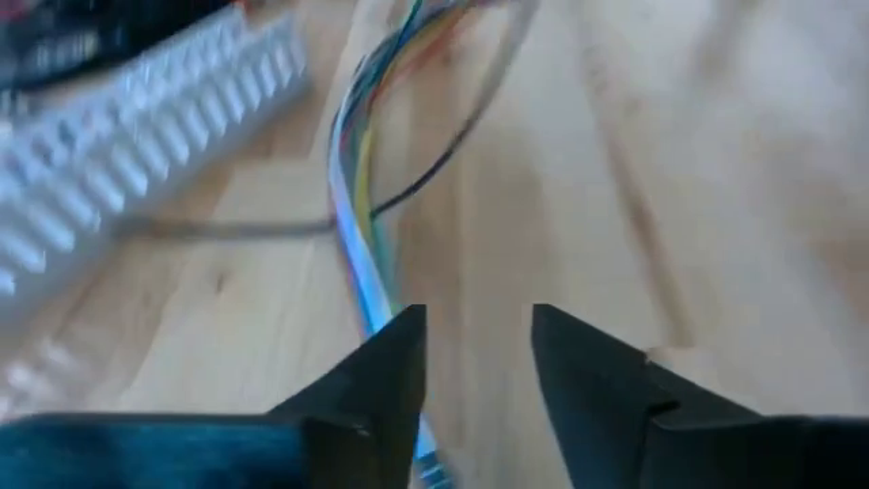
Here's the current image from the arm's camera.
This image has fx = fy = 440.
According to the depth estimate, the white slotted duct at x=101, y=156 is 23.1 cm from the camera.
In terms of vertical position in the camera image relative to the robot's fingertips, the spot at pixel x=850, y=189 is further up.
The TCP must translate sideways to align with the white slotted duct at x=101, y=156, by 19.0 cm to the left.
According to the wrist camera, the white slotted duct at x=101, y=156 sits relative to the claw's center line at 2.2 cm up.
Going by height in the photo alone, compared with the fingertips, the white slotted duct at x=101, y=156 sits higher.
